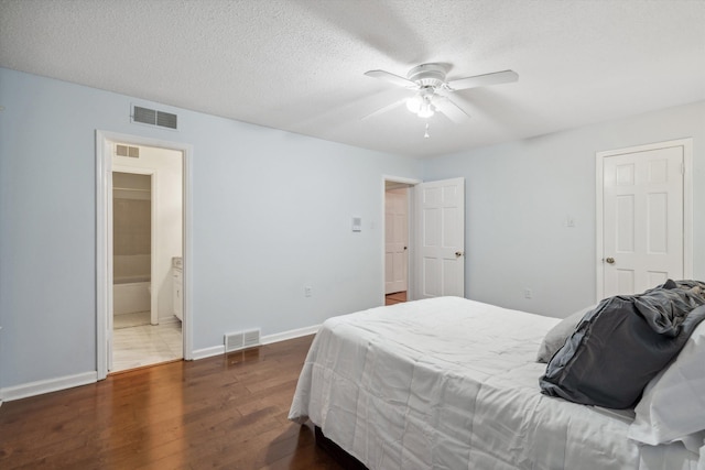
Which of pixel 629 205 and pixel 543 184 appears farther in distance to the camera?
pixel 543 184

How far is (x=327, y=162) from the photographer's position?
167 inches

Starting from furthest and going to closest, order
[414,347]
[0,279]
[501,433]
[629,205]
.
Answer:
[629,205]
[0,279]
[414,347]
[501,433]

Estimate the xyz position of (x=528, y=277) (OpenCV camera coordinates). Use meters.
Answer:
(2.19, 0.54, 4.06)

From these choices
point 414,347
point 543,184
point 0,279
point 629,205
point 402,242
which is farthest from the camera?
point 402,242

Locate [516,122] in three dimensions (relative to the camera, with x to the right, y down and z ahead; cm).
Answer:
(176, -121, 351)

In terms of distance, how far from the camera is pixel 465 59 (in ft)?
7.30

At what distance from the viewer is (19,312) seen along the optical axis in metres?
2.45

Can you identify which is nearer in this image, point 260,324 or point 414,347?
point 414,347

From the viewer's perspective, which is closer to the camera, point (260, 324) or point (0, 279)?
point (0, 279)

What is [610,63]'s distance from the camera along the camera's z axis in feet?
7.47

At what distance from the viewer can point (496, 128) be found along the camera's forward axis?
3.71 meters

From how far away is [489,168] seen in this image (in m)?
4.46

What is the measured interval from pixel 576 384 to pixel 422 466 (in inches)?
26.8

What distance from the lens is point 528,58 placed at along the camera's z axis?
2225mm

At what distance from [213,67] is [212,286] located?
204 cm

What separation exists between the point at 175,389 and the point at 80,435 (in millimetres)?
653

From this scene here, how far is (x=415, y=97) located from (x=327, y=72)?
679 millimetres

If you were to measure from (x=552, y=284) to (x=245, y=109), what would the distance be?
3914 mm

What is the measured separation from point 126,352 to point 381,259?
3.24 meters

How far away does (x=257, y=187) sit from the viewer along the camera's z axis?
363 centimetres

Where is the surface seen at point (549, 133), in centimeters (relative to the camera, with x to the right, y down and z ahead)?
(234, -121, 388)

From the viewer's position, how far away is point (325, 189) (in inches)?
166
